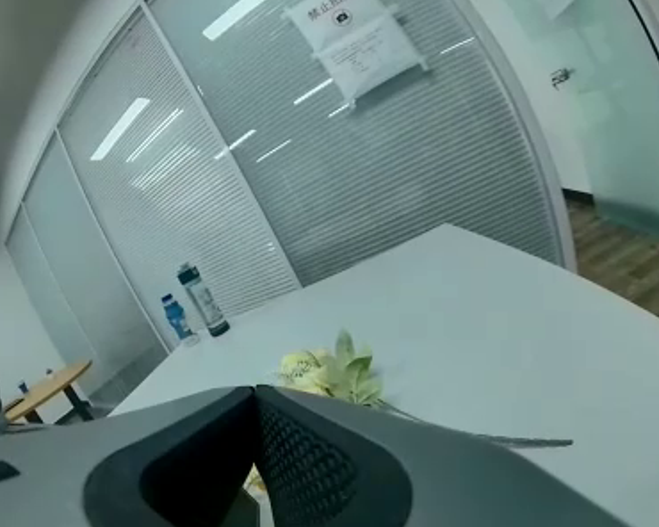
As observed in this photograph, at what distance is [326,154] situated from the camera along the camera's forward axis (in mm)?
1036

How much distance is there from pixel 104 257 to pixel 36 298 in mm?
1957

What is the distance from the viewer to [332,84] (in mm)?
938

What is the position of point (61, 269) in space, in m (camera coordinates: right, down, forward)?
(-2.353, 0.078, 1.643)

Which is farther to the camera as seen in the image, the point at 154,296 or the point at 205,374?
the point at 154,296

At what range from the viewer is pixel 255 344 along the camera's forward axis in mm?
638

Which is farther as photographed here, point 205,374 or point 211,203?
point 211,203

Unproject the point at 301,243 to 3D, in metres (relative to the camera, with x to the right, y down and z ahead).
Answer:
(-0.118, -0.090, 1.177)

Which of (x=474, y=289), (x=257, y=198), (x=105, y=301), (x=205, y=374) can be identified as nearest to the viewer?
(x=474, y=289)

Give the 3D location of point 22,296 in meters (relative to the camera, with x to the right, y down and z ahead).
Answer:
(-3.809, 0.480, 1.998)

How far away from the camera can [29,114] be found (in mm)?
1176

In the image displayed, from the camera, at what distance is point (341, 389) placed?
0.932ft

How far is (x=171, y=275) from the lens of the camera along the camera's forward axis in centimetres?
136.7

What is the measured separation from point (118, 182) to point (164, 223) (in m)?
0.446

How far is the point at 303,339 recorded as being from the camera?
56.0 cm

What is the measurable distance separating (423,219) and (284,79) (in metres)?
0.787

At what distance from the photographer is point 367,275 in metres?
0.754

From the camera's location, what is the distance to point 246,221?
3.845ft

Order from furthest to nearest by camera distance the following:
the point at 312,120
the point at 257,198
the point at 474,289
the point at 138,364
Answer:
1. the point at 138,364
2. the point at 257,198
3. the point at 312,120
4. the point at 474,289

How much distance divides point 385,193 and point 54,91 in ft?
7.855

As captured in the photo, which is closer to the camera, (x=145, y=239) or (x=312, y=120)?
(x=312, y=120)

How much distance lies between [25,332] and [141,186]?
10.094ft

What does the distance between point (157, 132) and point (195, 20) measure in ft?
1.955
